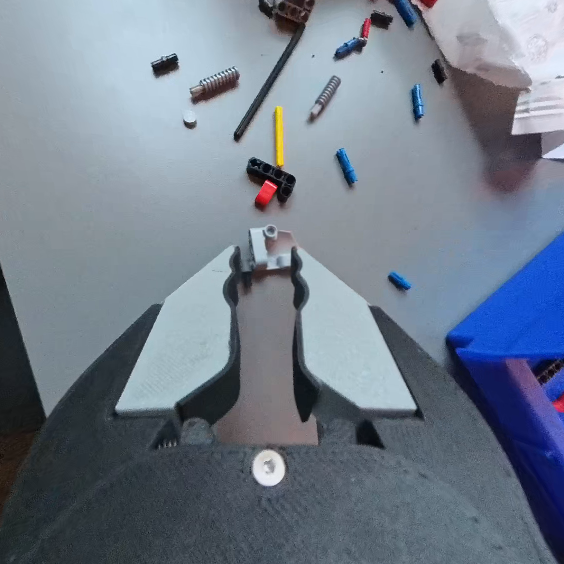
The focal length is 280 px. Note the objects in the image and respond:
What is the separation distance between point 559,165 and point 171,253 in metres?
0.32

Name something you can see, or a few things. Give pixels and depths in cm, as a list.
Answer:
- table (79, 88): 14.9 cm

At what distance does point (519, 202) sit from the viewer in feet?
0.76

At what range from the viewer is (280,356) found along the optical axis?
170mm

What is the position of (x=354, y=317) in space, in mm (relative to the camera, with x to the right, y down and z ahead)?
(23, 11, 92)

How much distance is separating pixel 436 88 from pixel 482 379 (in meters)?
0.21

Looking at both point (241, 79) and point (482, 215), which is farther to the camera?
point (482, 215)

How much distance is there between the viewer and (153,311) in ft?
0.29

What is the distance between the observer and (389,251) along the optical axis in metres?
0.20

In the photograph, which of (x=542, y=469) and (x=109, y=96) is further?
(x=542, y=469)

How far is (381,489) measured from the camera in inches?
1.92

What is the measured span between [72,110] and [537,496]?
0.40m

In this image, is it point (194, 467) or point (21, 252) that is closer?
point (194, 467)

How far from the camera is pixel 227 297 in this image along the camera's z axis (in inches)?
3.97

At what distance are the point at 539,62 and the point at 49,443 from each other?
300 mm

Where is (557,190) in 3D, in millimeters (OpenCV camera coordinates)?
(225, -75, 243)

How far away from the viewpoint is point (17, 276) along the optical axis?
0.445 feet

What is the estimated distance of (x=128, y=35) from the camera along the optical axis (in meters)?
0.16
